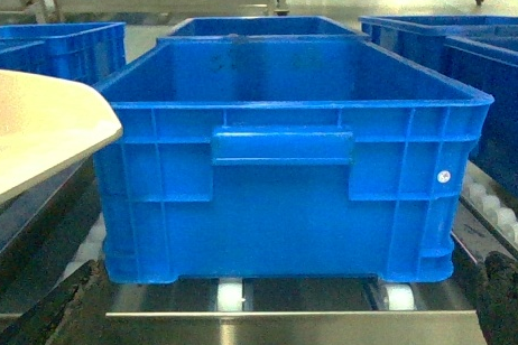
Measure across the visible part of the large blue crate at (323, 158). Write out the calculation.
True size ≈ 28.7 cm
Opposite edges: (95, 160), (466, 158)
Apparent size = √((466 - 95)² + (160 - 158)²) = 371 px
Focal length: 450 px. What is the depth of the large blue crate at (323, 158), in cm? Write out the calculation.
Distance from the camera = focal length · true size / apparent size = 450 · 28.7 / 371 = 34.8 cm
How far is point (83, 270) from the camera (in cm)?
9.2
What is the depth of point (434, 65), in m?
0.77
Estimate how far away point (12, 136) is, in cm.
30.7
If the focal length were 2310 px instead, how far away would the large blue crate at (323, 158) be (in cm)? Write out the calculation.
Distance from the camera = focal length · true size / apparent size = 2310 · 28.7 / 371 = 178.7 cm
